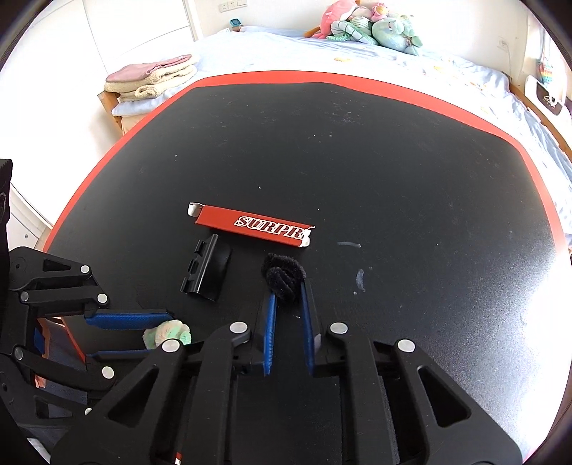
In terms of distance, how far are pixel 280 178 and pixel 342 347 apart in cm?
14.1

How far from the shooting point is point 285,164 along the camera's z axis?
188mm

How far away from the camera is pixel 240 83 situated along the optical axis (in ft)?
1.069

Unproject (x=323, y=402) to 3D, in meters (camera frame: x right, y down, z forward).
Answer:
(0.020, 0.091, 0.091)

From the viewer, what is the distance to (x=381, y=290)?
0.121 meters

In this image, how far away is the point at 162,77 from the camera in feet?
1.666

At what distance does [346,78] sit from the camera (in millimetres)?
299

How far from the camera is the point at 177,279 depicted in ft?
0.459

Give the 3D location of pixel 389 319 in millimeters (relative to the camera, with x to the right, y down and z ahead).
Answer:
(60, 51, 111)

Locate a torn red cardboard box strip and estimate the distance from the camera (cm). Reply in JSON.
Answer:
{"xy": [250, 225], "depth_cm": 13.9}

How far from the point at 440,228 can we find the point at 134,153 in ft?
1.216

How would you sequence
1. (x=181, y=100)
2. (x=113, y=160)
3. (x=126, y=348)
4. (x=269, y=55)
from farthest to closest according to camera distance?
(x=269, y=55) → (x=181, y=100) → (x=113, y=160) → (x=126, y=348)

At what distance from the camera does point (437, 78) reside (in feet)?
1.634

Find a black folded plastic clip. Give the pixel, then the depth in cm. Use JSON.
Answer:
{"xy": [206, 270], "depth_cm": 12.4}

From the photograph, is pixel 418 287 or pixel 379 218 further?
pixel 379 218

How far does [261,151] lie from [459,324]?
21.9 cm

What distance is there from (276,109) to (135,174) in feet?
0.637

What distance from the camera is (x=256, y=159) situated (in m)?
0.197

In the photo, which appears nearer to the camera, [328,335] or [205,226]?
[328,335]
